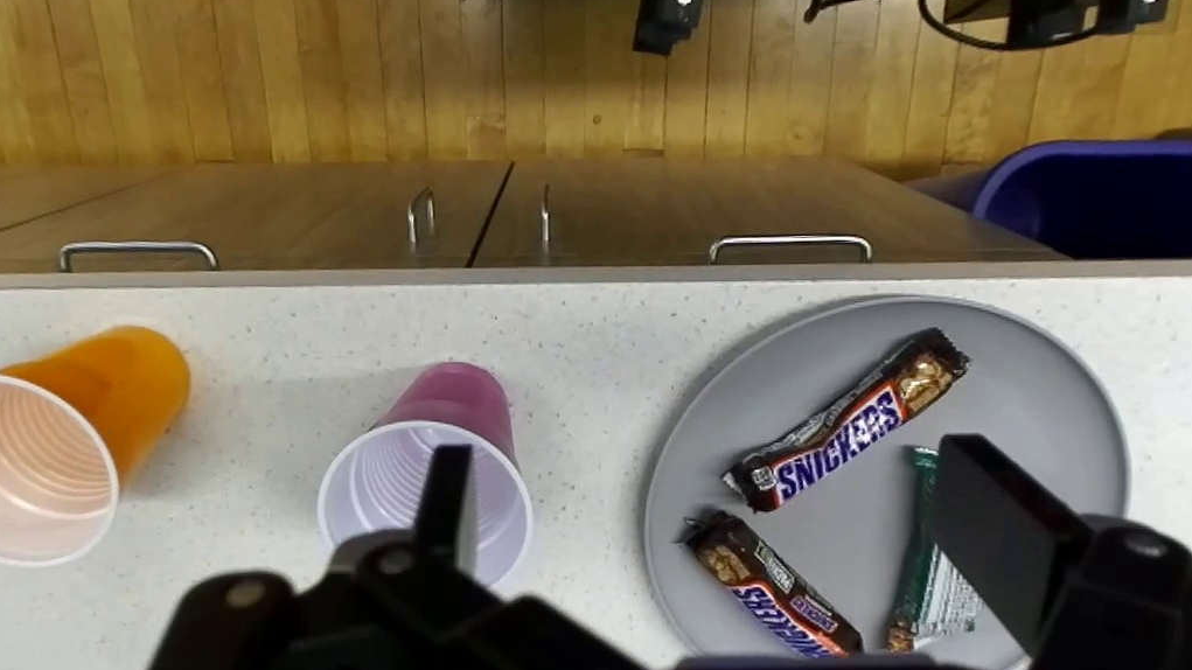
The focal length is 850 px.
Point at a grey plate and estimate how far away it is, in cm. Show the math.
Position in the image: (1027, 397)
Opposite edges: (652, 586), (1072, 353)
Size in the image = √((1072 − 652)² + (586 − 353)²) = 480 px
Real size ≈ 25.5 cm
Distance = focal length × real size ÷ size in the image = 850 × 25.5 ÷ 480 = 45.2 cm
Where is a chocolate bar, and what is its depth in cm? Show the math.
Position in the image: (918, 371)
Opposite edges: (744, 497), (955, 346)
Size in the image = √((955 − 744)² + (497 − 346)²) = 259 px
Real size ≈ 13.2 cm
Distance = focal length × real size ÷ size in the image = 850 × 13.2 ÷ 259 = 43.3 cm
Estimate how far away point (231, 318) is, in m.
0.458
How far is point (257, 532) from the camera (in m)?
0.506
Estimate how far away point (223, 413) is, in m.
0.479
